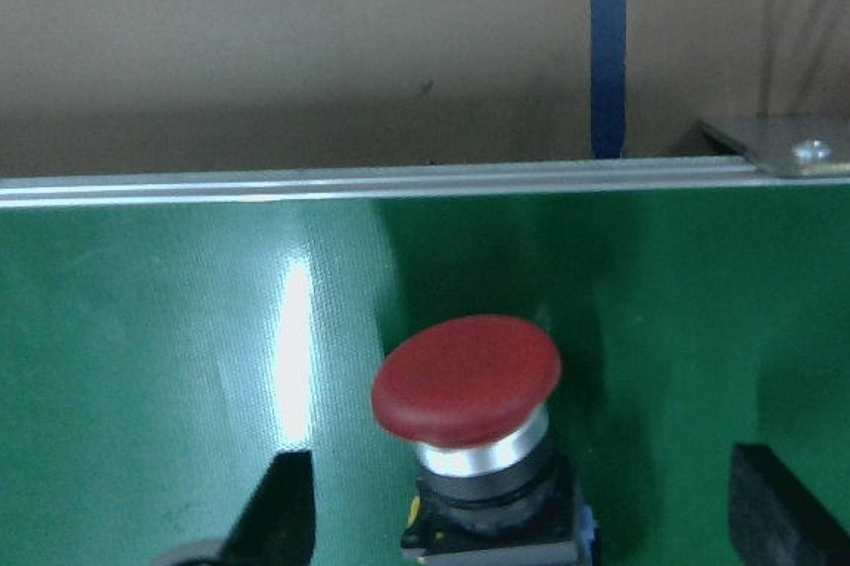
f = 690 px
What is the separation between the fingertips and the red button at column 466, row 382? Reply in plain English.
The red button at column 466, row 382 sits 3.7 cm from the gripper's fingertips.
